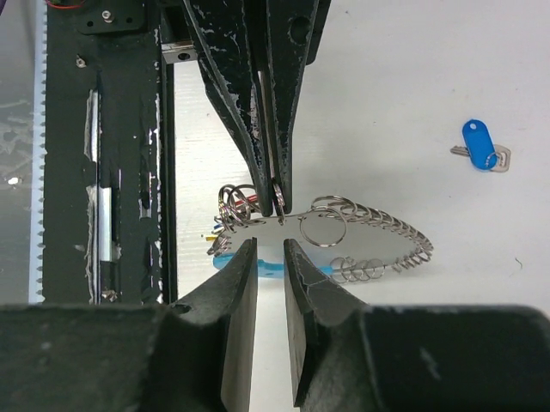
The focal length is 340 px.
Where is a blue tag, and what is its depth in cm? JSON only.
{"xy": [484, 158], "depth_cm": 30.0}
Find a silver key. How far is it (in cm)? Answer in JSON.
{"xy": [503, 152], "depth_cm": 30.4}
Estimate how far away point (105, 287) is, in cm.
30.6
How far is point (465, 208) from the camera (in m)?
0.301
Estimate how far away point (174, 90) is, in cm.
32.9
